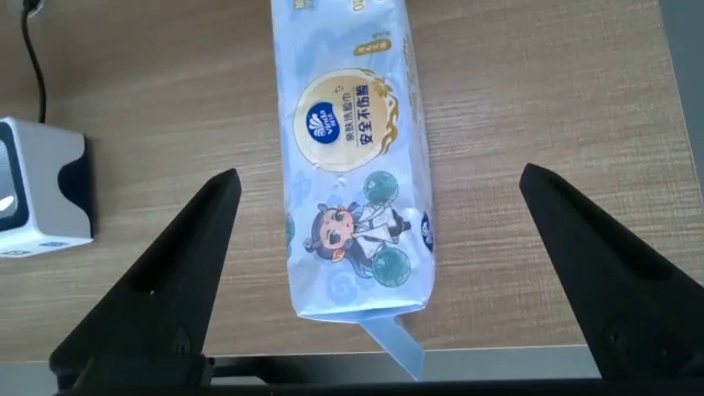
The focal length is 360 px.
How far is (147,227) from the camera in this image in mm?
329

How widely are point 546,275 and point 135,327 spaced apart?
0.262m

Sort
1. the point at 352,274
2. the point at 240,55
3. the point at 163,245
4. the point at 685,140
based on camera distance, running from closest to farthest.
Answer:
the point at 163,245, the point at 352,274, the point at 685,140, the point at 240,55

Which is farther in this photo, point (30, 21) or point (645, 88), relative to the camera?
point (30, 21)

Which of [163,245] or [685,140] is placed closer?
[163,245]

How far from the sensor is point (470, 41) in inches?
11.10

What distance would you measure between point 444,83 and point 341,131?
0.136 meters

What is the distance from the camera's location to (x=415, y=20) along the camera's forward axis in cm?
29.2

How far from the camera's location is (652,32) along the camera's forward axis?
25.6 centimetres

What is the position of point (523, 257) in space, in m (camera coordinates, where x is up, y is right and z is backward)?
(-0.045, 0.126, -0.259)

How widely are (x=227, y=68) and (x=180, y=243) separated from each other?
282 millimetres

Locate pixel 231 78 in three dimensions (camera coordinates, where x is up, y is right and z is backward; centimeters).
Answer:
(10.6, -10.5, -32.4)

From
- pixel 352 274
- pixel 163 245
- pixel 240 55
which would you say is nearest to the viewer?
pixel 163 245

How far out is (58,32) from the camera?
1.233ft

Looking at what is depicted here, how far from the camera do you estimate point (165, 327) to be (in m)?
0.068

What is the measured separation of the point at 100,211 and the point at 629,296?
1.318 ft

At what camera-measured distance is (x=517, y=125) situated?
0.268 m

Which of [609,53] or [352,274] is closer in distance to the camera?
[352,274]

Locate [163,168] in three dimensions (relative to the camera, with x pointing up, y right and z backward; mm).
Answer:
(25, -171, -332)

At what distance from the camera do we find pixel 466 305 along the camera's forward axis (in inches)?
10.41

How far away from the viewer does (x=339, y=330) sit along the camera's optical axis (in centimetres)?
28.5

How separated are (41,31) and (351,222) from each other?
42.8 centimetres

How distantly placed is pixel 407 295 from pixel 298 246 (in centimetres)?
6.1
